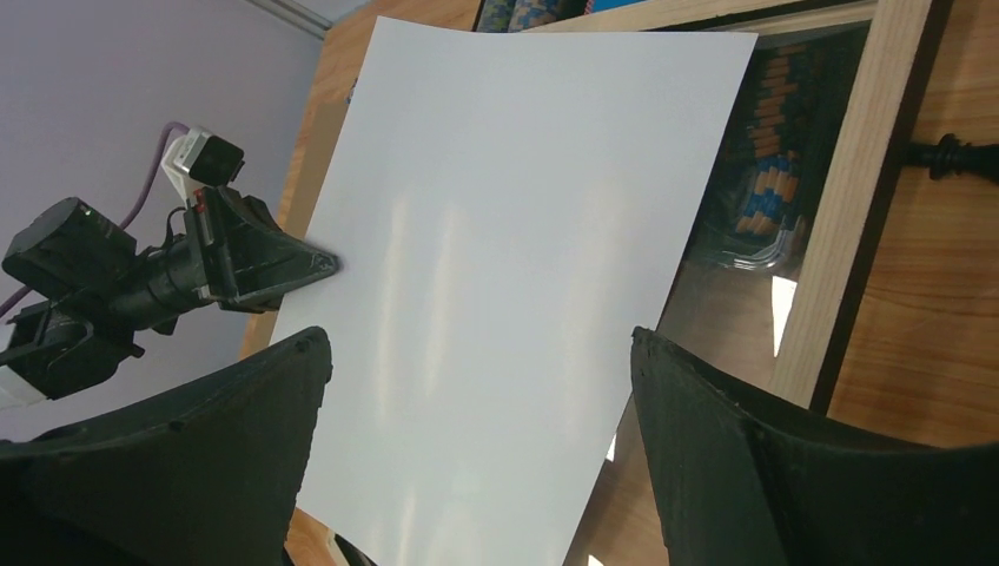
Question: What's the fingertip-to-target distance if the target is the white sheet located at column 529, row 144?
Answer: 18.8 cm

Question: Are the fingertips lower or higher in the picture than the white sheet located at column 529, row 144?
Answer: lower

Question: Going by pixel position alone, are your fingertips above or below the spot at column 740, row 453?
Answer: above

